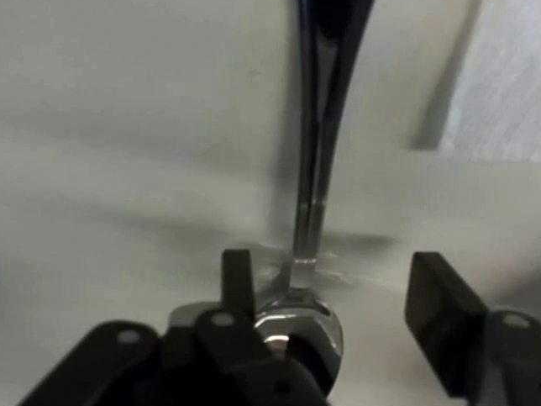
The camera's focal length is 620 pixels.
What's the z-distance of the spoon at x=316, y=130 from the camera?
1. 0.148 m
2. 0.080 m
1
What's the z-distance of the point at x=178, y=176 from the camera?
1. 0.258 m
2. 0.424 m
3. 0.697 m
4. 0.157 m
4
What's the z-distance of the point at x=311, y=23 from the camera?
1. 0.069 m
2. 0.130 m
2
What's the z-distance of the point at x=183, y=355 from the camera?
1. 0.082 m
2. 0.056 m
3. 0.119 m
3
